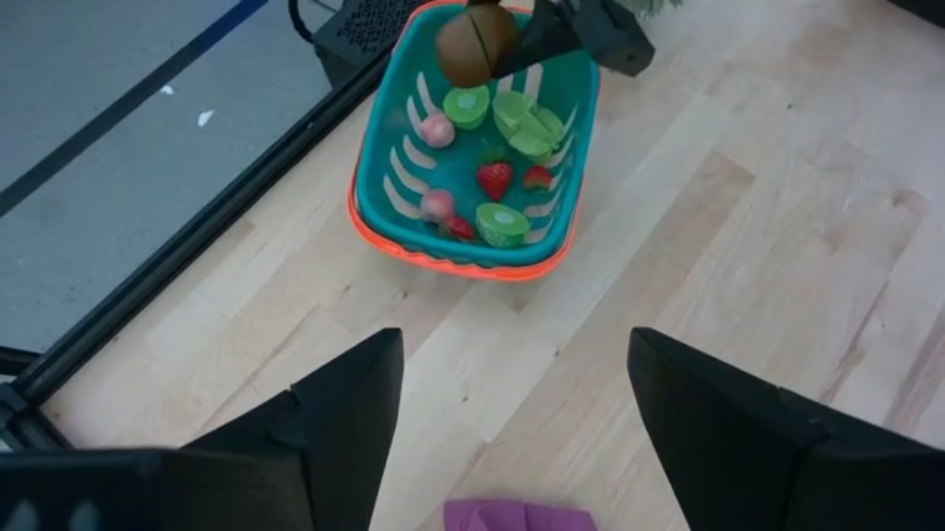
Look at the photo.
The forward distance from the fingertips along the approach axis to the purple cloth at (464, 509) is 17.4 cm.
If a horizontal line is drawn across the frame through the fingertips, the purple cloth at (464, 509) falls below it.
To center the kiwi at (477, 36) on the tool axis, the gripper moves 1.0 cm to the left and 9.5 cm up.
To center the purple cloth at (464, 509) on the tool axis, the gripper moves 2.0 cm to the left and 23.2 cm down.
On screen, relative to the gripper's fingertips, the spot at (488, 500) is lower.
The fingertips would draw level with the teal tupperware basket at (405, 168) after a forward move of 33.6 cm.
